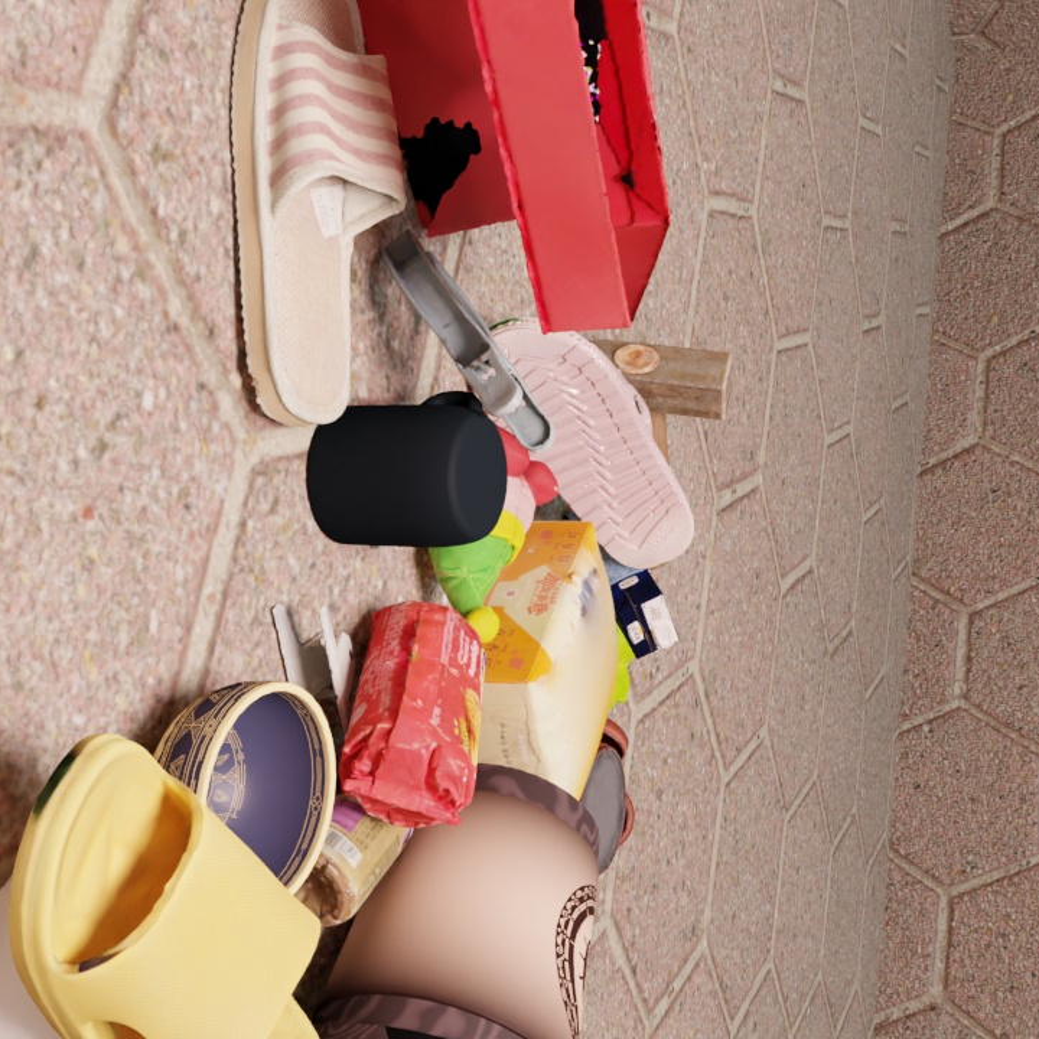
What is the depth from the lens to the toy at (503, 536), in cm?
88.1
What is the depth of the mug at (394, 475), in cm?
80.0
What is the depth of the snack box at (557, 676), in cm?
96.2
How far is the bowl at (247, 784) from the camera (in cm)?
66.0
